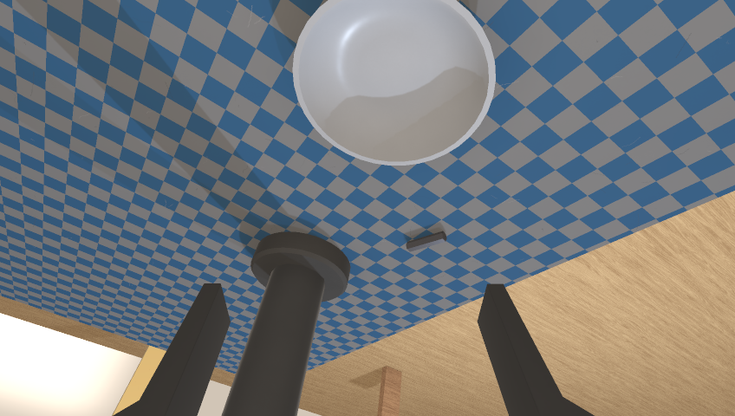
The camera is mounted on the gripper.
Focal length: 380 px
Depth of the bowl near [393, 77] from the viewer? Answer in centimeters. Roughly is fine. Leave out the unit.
20
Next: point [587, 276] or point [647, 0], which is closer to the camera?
point [647, 0]
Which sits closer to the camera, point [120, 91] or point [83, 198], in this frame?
point [120, 91]
